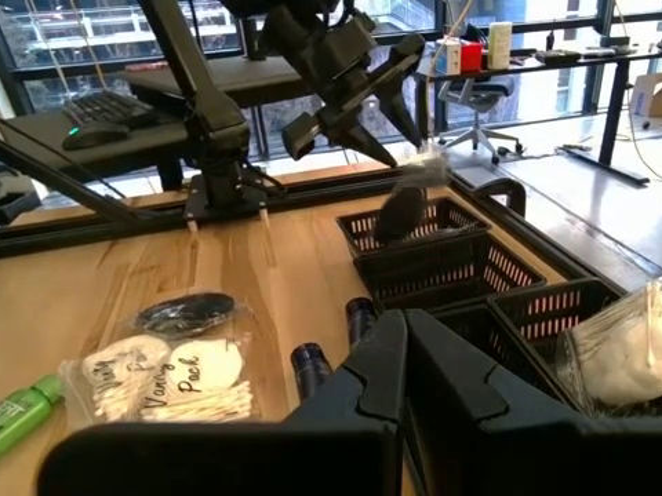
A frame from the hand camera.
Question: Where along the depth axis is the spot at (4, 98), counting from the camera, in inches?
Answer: I'd say 128.1 in.

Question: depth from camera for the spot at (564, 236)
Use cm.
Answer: 223.0 cm from the camera.

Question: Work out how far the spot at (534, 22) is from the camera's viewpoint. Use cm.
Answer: Close to 340.9 cm.

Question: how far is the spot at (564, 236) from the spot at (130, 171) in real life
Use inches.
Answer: Somewhere around 81.5 in.

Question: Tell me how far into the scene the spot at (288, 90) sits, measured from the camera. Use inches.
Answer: About 45.1 in from the camera.

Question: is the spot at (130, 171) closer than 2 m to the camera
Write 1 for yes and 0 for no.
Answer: 1

